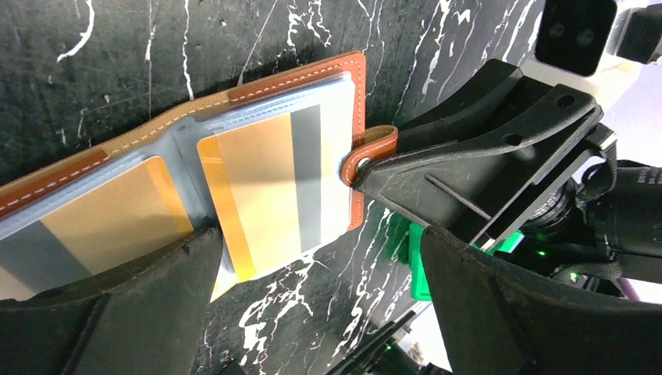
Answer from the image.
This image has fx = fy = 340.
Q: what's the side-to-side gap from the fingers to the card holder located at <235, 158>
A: 2.9 cm left
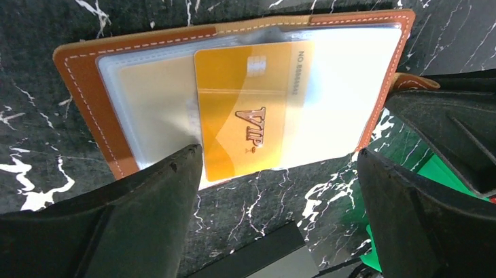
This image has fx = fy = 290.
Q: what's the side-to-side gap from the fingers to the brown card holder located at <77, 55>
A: 6.9 cm left
